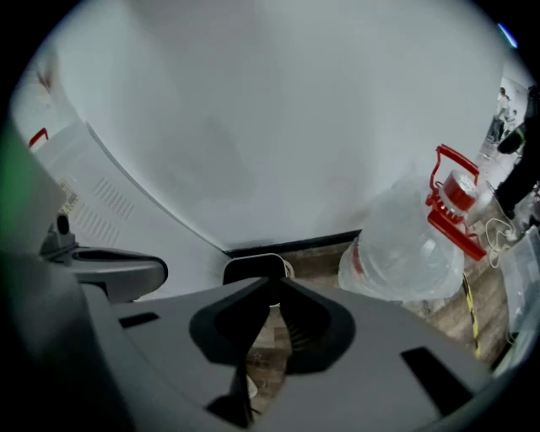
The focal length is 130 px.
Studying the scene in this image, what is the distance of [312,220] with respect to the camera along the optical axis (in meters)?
0.426

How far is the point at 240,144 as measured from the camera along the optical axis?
8.72 inches

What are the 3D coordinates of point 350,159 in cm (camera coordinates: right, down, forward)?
(17.2, -12.2, 24.0)

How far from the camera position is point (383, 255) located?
0.213m

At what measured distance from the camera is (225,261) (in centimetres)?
63.5

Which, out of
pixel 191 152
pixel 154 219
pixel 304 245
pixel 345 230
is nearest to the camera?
pixel 191 152

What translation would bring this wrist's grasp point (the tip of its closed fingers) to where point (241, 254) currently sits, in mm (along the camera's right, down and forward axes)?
(-154, 153, 535)

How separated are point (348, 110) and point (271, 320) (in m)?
0.754

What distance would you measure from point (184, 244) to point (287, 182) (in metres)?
0.422

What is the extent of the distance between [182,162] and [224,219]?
0.224m

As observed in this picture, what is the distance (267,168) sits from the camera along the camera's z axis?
0.872ft

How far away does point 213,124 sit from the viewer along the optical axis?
0.187 m

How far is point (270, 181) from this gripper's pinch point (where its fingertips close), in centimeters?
23.1

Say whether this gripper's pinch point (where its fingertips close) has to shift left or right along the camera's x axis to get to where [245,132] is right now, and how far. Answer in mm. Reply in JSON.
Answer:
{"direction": "left", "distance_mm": 43}

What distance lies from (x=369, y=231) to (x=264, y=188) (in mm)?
290

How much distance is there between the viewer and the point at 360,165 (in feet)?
0.817

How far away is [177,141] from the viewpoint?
201mm

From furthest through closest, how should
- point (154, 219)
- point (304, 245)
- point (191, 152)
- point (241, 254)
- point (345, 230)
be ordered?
point (241, 254) → point (304, 245) → point (345, 230) → point (154, 219) → point (191, 152)

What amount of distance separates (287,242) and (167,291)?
19.33 inches

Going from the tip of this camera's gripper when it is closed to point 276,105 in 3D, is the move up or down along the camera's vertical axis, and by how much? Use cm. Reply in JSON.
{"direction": "up", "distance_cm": 23.2}

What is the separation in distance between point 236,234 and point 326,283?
1.469 feet

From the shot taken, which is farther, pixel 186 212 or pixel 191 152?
pixel 186 212

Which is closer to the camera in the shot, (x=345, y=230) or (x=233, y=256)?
(x=345, y=230)

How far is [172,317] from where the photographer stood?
3.6 cm

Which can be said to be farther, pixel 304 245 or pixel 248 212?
pixel 304 245

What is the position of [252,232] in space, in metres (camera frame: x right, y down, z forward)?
(-0.076, 0.066, 0.485)

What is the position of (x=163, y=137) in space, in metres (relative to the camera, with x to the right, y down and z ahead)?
(-0.225, -0.160, 0.189)
